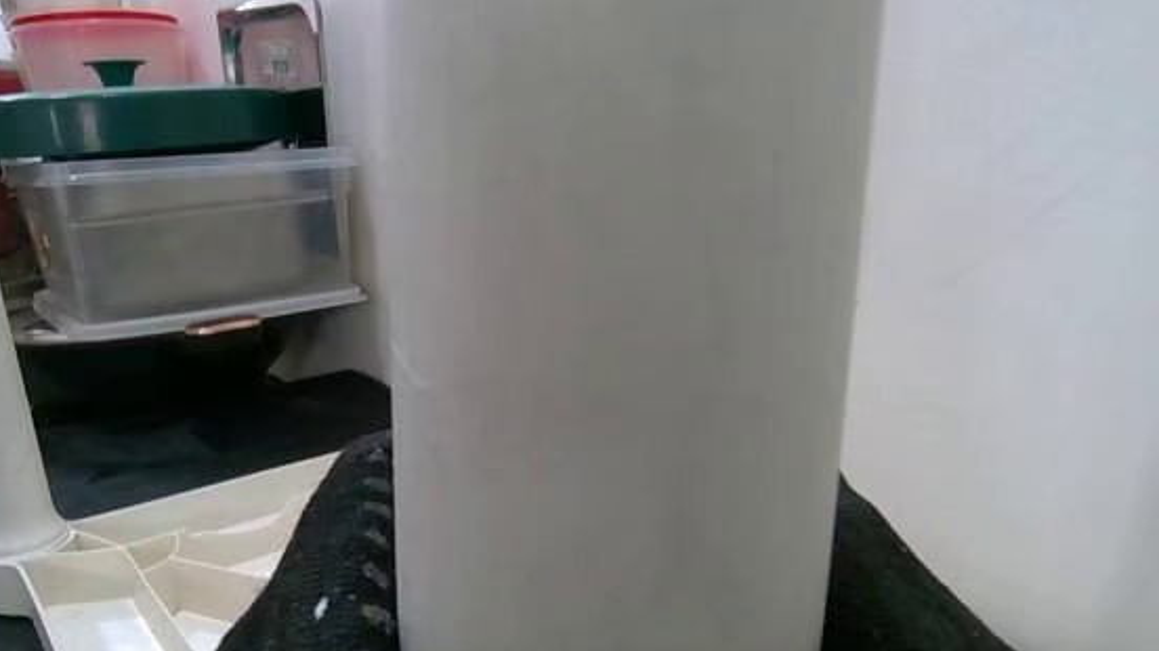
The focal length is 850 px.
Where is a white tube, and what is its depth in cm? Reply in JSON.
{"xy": [635, 80], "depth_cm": 5.2}
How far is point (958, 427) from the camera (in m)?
0.354
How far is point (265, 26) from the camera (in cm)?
76.7
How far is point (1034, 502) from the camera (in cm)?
33.4
